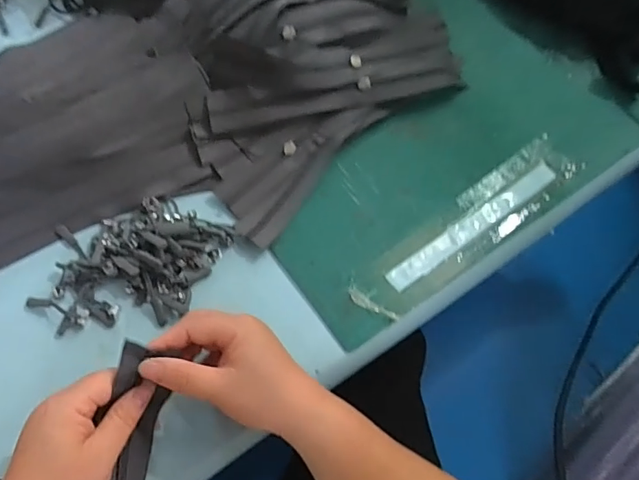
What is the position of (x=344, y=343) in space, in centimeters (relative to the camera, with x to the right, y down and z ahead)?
(1.9, 8.7, 41.2)

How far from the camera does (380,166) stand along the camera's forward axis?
49.4 centimetres

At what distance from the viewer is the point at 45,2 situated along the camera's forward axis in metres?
0.535

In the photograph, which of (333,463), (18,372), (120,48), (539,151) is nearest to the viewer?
(333,463)

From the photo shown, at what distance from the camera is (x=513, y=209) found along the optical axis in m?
0.481

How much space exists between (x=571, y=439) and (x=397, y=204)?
86.1 centimetres

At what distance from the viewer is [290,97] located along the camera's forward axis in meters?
0.476

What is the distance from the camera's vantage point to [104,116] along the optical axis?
42.6 centimetres

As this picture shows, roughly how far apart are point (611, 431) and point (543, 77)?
0.757 metres

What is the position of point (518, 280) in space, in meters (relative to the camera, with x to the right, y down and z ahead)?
(0.508, 0.103, 1.306)

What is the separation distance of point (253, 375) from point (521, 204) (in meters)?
0.310

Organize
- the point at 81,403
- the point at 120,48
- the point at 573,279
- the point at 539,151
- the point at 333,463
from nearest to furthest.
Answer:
the point at 81,403
the point at 333,463
the point at 120,48
the point at 539,151
the point at 573,279

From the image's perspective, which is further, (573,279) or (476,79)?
(573,279)

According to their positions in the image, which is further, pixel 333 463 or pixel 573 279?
pixel 573 279

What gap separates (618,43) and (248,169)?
0.441 m

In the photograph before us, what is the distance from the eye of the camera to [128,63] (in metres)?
0.455

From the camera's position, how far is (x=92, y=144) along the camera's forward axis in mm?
423

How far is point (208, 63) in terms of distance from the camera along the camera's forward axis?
1.544ft

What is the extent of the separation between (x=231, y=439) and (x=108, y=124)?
294 millimetres

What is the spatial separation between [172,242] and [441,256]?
23.9cm

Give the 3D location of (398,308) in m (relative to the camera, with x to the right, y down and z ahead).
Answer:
(0.066, 0.059, 0.426)

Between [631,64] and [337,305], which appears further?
[631,64]

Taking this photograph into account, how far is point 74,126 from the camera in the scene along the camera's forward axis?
417 mm
